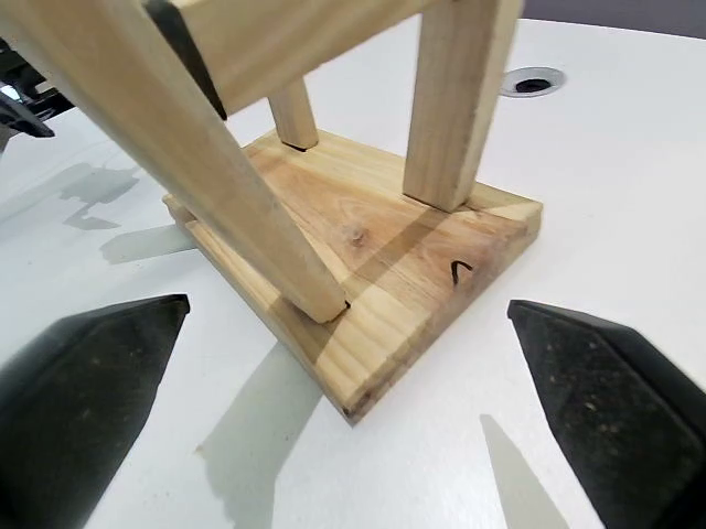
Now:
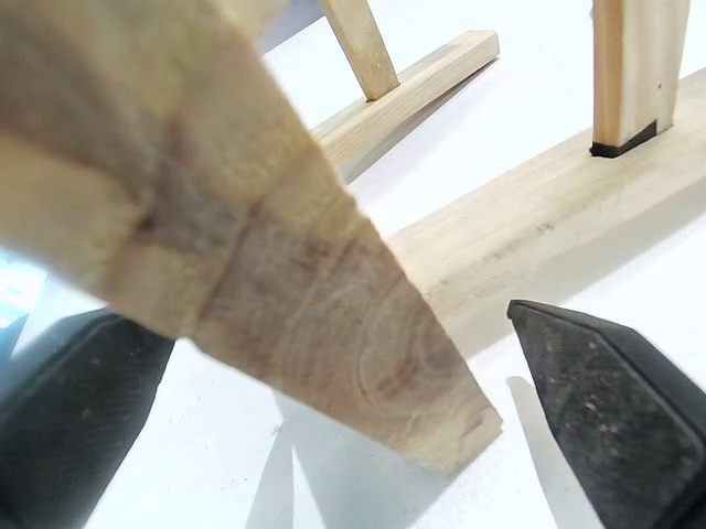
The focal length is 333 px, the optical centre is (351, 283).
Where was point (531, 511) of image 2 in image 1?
[393, 498]
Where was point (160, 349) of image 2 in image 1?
on the gripper
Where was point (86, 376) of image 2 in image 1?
on the gripper
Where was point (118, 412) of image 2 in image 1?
on the gripper
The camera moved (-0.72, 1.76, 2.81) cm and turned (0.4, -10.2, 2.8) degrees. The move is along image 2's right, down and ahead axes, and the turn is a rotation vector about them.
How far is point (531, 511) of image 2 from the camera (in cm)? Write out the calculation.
In image 1: (393, 498)
Lens distortion: small
Corrected for the turn = (393, 498) rotated by (-0.4, 10.2, -2.8) degrees = (467, 507)
Disparity in x = 467 - 531 = -64 px
Pixels from centre = 467 - 351 = 116 px
Depth = (focal length · move right - pixels from centre · move ahead) / disparity = (333 · (-0.72) - 116 · 2.81) / (-64) = (-239.76 - 325.96) / (-64) = -565.72 / (-64) = 8.8 cm
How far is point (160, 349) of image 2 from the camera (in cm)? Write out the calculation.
In image 1: it moves with the camera, so can't triangulate
Depth ≈ 8.3 cm
